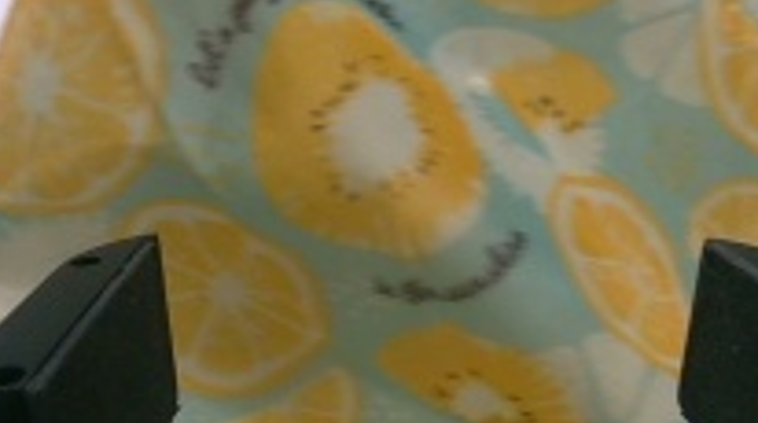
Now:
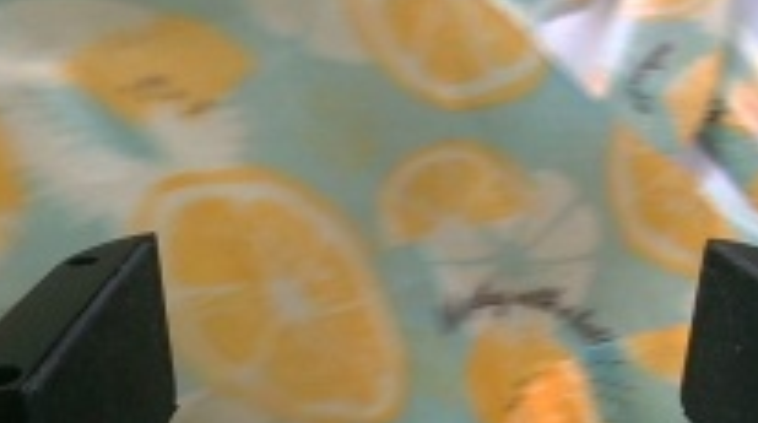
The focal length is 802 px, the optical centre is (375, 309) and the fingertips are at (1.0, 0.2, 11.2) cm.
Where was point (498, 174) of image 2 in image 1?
out of view
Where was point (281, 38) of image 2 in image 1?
[641, 79]
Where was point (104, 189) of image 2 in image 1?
[526, 175]
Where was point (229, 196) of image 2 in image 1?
[589, 197]
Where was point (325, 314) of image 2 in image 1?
[657, 300]
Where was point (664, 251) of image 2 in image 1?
out of view
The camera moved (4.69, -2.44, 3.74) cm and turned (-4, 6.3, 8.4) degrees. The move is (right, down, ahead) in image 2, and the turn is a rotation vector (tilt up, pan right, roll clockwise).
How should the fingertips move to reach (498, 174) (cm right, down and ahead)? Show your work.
In image 1: out of view, so can't triangulate
Depth by eye ≈ 16.3 cm
Right of the camera = (x - centre x) × depth / focal length = (498 - 375) × 16.3 / 802 = 2.5 cm
Down from the camera = (y - centre y) × depth / focal length = (174 - 309) × 16.3 / 802 = -2.7 cm
From the fingertips = (right, down, depth) - fingertips = (2.5, -2.7, 16.3) - (1.0, 0.2, 11.2) = (1.5, -2.9, 5.1) cm
Between the fingers? no
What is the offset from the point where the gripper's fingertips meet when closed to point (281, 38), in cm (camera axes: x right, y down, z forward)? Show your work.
In image 1: (641, 79)
Lens distortion: small
Without the rotation = (641, 79) rotated by (4, -6.3, -8.4) degrees = (512, -6)
Parallax in x = 512 - 281 = 231 px
Pixels from centre = 512 - 375 = 137 px
Depth = (focal length × move right - pixels from centre × move ahead) / parallax = (802 × 4.69 - 137 × 3.74) / 231 = (3761.38 - 512.38) / 231 = 3249 / 231 = 14.1 cm
Right of the camera = (x - centre x) × depth / focal length = (281 - 375) × 14.1 / 802 = -1.7 cm
Down from the camera = (y - centre y) × depth / focal length = (38 - 309) × 14.1 / 802 = -4.8 cm
From the fingertips = (right, down, depth) - fingertips = (-1.7, -4.8, 14.1) - (1.0, 0.2, 11.2) = (-2.7, -5.0, 2.9) cm
Between the fingers? no
